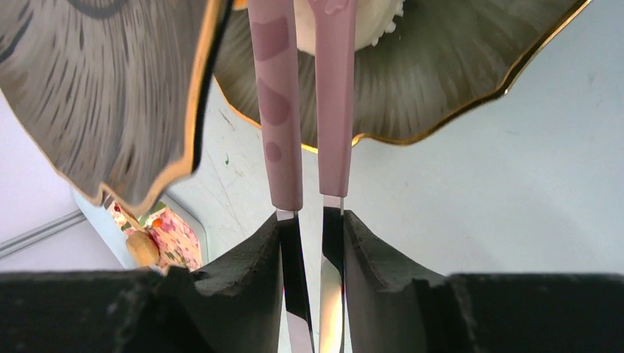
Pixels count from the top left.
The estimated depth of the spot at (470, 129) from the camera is 16.3cm.
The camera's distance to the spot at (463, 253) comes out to 19.6cm.
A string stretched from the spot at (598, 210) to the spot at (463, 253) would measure 7.2cm.
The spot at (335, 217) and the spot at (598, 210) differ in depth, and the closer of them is the spot at (335, 217).
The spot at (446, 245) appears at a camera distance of 20.2cm.
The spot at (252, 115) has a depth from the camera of 20.4cm.
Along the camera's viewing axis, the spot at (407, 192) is 20.3cm out.
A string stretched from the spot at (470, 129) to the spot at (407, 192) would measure 5.7cm.
